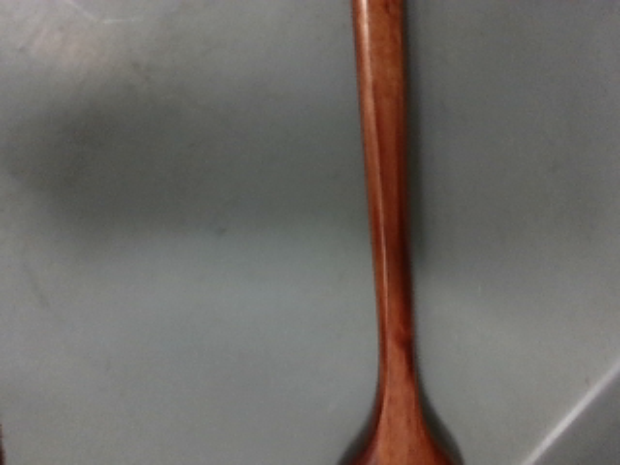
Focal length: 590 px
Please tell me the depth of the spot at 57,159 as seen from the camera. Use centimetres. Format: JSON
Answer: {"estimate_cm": 14}
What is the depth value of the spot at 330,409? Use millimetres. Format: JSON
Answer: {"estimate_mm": 162}
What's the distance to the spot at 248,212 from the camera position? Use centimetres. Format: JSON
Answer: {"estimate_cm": 14}
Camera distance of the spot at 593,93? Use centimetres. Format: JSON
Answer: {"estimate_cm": 14}
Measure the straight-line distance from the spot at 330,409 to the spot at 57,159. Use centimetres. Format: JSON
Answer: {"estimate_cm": 9}
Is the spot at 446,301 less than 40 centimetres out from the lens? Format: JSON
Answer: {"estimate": true}
